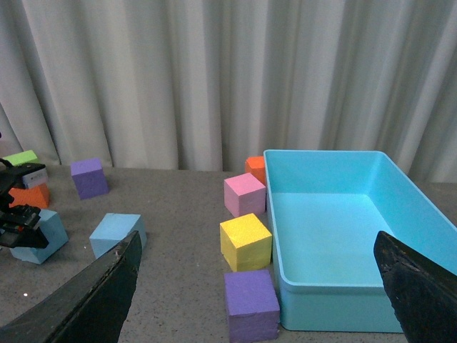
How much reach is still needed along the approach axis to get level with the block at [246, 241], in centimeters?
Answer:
Still 22.7 centimeters.
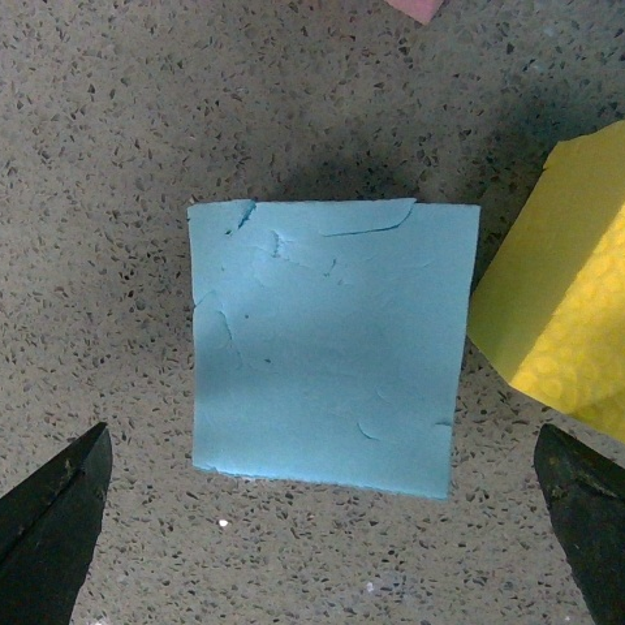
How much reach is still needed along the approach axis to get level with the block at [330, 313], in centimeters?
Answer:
Still 1.1 centimeters.
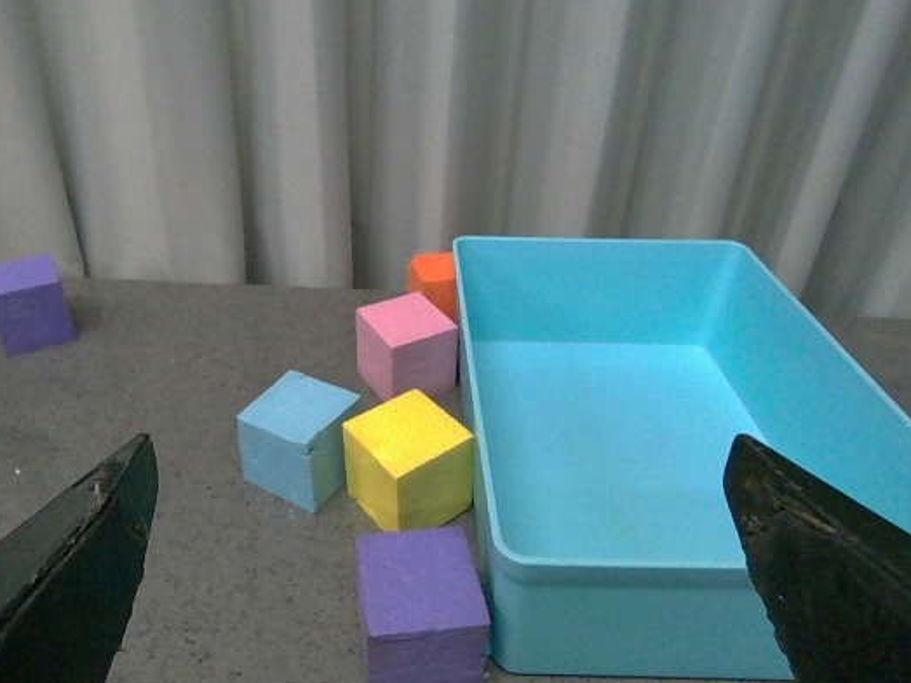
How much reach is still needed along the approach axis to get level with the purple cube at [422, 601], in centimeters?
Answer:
Still 13.5 centimeters.
